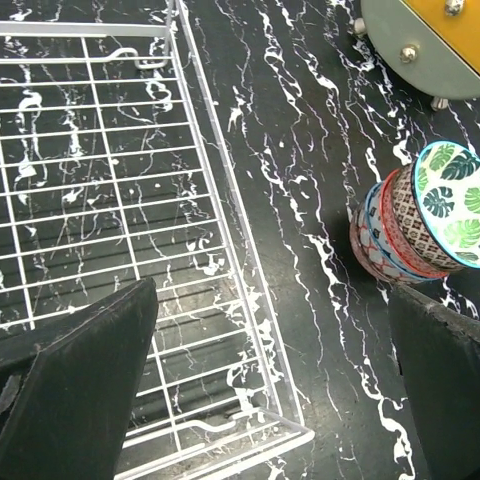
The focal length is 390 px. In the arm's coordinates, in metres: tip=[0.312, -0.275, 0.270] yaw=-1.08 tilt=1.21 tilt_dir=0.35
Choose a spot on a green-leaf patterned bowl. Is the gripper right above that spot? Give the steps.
Green-leaf patterned bowl: at (457, 195)
Going straight down, the gripper lands at: (185, 338)
Offset right in the image ≈ 0.253 m
Offset up in the image ≈ 0.145 m
Image right, in the arm's axes = (cos(yaw), sin(yaw)) = (cos(-1.08), sin(-1.08)) = (0.471, -0.882)
Image up, in the arm's axes = (-sin(yaw), cos(yaw)) = (0.882, 0.471)
Move = offset right × image right + offset up × image up = 0.253 × (0.471, -0.882) + 0.145 × (0.882, 0.471) = (0.247, -0.155) m
Goal = tip + move = (0.312, -0.275) + (0.247, -0.155) = (0.559, -0.430) m
Distance to move = √(0.247² + (-0.155)²) = 0.292 m
Lined up (within 0.02 m)? 0.292 ≥ 0.02, so no
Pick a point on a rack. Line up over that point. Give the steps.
Rack: at (99, 187)
Going straight down, the gripper lands at: (185, 338)
Offset right in the image ≈ -0.096 m
Offset up in the image ≈ 0.143 m
Image right, in the arm's axes = (cos(yaw), sin(yaw)) = (cos(-1.08), sin(-1.08)) = (0.471, -0.882)
Image up, in the arm's axes = (-sin(yaw), cos(yaw)) = (0.882, 0.471)
Move = offset right × image right + offset up × image up = -0.096 × (0.471, -0.882) + 0.143 × (0.882, 0.471) = (0.081, 0.152) m
Goal = tip + move = (0.312, -0.275) + (0.081, 0.152) = (0.393, -0.123) m
Distance to move = √(0.081² + 0.152²) = 0.172 m
Lined up already (within 0.02 m)? 0.172 ≥ 0.02, so no
